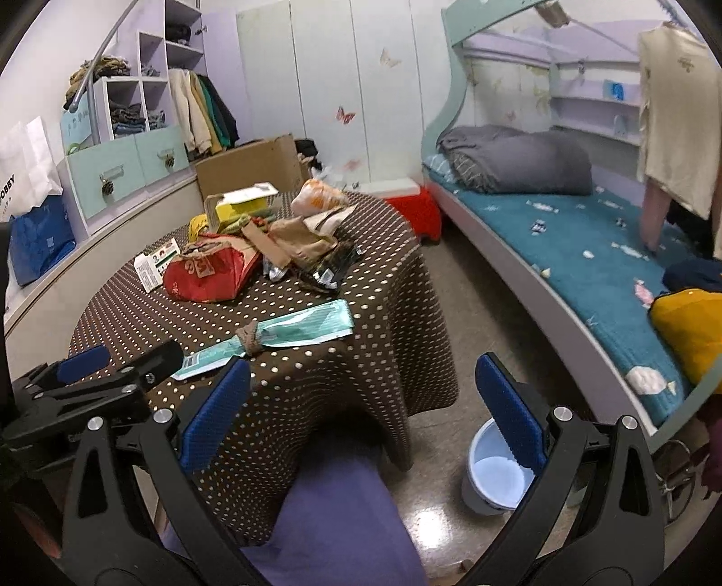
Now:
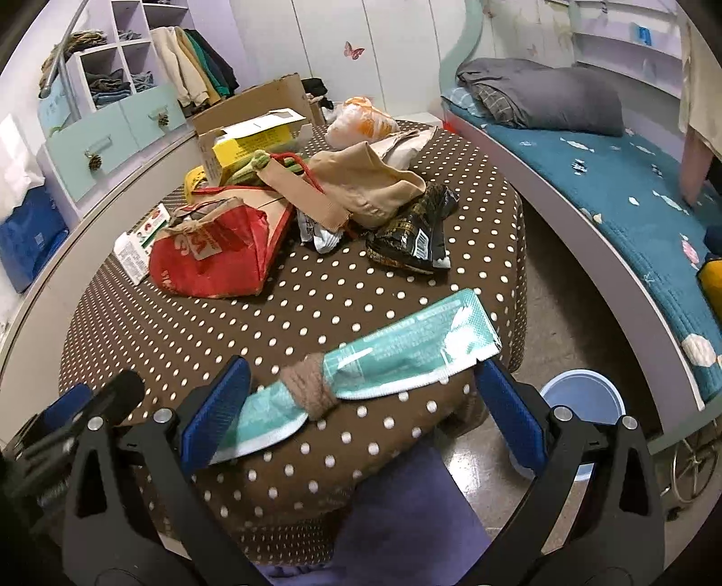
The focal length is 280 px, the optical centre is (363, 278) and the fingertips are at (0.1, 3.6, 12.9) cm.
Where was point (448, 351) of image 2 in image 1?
[323, 329]
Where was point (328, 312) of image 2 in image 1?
[269, 310]
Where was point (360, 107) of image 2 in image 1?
[314, 187]
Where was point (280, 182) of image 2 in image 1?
[254, 236]
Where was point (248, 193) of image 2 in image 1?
[235, 240]
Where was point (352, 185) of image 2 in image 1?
[294, 241]
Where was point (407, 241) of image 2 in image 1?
[318, 274]
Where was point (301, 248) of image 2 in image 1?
[263, 278]
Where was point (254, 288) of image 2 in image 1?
[231, 296]
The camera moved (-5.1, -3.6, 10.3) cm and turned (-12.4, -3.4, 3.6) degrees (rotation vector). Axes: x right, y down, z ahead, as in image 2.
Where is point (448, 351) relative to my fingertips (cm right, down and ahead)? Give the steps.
Same point in image 1: (323, 329)
Lens distortion: small
Corrected for the turn = (323, 329) rotated by (12.4, 3.4, -3.6) degrees = (342, 270)
Parallax in x = 342 − 448 = -106 px
Pixels from centre = 342 − 363 = -21 px
Depth = (focal length × move right − pixels from centre × move ahead) / parallax = (280 × (-5.1) − (-21) × 10.3) / (-106) = (-1428 − (-216.3)) / (-106) = -1211.7 / (-106) = 11.4 cm
Right of the camera ≈ 3.7 cm
Down from the camera ≈ 3.2 cm
Offset = (right, down, depth) − fingertips = (3.7, 3.2, 11.4) − (0.1, 3.6, 12.9) = (3.6, -0.4, -1.5) cm
Between the fingers? maybe
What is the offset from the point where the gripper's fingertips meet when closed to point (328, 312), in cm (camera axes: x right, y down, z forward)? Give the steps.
Same point in image 1: (269, 310)
Lens distortion: small
Corrected for the turn = (269, 310) rotated by (12.4, 3.4, -3.6) degrees = (288, 254)
Parallax in y = 254 − 312 = -58 px
Pixels from centre = 254 − 278 = -24 px
Depth = (focal length × move down − pixels from centre × move ahead) / parallax = (280 × (-3.6) − (-24) × 10.3) / (-58) = (-1008 − (-247.2)) / (-58) = -760.8 / (-58) = 13.1 cm
Right of the camera = (x − centre x) × depth / focal length = (328 − 363) × 13.1 / 280 = -1.6 cm
Down from the camera = (y − centre y) × depth / focal length = (312 − 278) × 13.1 / 280 = 1.6 cm
Offset = (right, down, depth) − fingertips = (-1.6, 1.6, 13.1) − (0.1, 3.6, 12.9) = (-1.7, -2.0, 0.2) cm
Between the fingers? no
